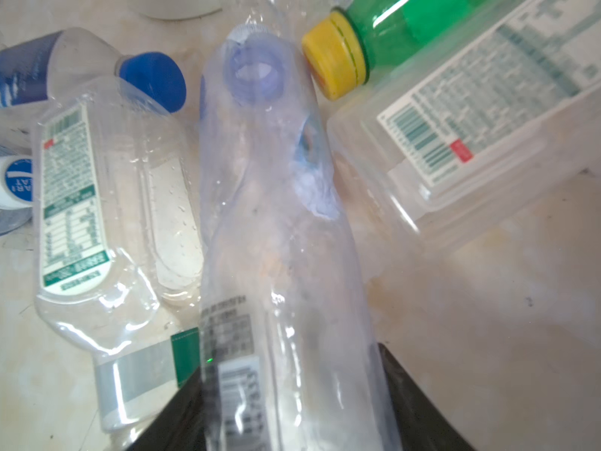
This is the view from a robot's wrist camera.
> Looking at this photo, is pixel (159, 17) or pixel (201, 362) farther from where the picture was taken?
Pixel (159, 17).
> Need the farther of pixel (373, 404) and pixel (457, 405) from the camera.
Pixel (457, 405).
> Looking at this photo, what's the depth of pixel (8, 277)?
7.4 inches.
